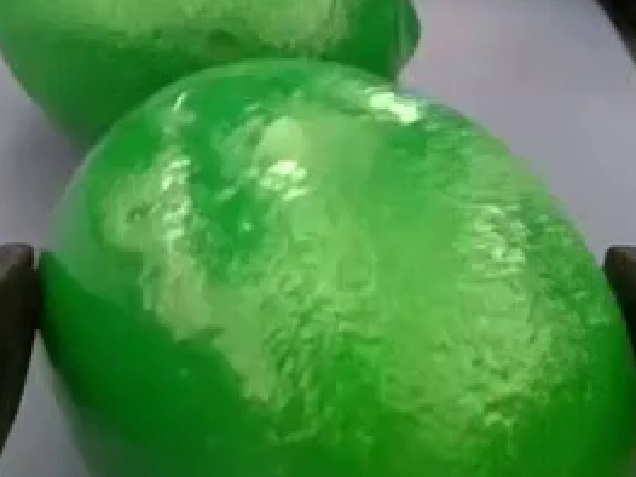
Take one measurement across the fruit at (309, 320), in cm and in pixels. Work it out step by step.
Real span ≈ 6.7 cm
Edges: (44, 320), (620, 320)
Span in pixels = 620 - 44 = 576 px
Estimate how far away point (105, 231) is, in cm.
9.0
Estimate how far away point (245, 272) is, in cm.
8.1
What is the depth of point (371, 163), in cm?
8.6
